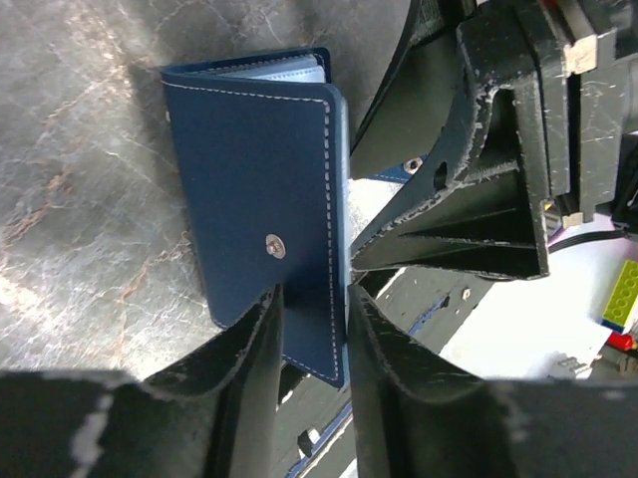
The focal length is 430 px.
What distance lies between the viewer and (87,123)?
5.79 inches

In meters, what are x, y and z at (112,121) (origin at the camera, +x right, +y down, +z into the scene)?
(-0.073, -0.041, 0.151)

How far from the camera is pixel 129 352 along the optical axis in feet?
0.61

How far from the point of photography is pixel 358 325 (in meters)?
0.11

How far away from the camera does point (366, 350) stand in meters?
0.09

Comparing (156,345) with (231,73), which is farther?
(156,345)

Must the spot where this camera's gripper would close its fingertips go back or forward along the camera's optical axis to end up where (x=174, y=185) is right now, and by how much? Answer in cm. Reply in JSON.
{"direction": "forward", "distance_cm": 2.4}

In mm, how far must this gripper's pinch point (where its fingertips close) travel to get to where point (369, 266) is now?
46

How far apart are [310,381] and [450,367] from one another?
0.21m

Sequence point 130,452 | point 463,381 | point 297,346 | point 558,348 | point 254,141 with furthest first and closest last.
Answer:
point 558,348 > point 297,346 > point 254,141 > point 463,381 > point 130,452

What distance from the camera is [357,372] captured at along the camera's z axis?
4.25 inches

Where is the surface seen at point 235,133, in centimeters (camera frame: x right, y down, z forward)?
(-2.7, -3.4, 13.8)

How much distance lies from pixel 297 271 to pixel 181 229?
6.7 centimetres

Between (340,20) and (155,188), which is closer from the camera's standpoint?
(155,188)

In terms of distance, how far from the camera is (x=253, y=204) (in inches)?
5.71

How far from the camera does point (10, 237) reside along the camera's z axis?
0.473 ft

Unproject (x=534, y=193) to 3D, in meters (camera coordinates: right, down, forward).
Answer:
(0.062, -0.013, 0.124)

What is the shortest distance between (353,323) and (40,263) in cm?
11.6

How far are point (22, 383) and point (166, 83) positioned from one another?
14.2 centimetres

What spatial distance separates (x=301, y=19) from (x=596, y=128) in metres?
0.12

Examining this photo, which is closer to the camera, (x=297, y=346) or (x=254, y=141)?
(x=254, y=141)

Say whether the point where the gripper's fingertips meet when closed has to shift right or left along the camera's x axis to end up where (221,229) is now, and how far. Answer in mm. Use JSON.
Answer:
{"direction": "left", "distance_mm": 35}

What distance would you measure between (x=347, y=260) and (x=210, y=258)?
0.07m

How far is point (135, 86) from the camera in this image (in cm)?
15.2

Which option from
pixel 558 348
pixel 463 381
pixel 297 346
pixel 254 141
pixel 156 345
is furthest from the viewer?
pixel 558 348

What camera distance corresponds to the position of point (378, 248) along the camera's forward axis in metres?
0.18

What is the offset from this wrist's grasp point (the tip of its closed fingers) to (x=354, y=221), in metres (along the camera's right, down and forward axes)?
(0.022, -0.029, 0.097)
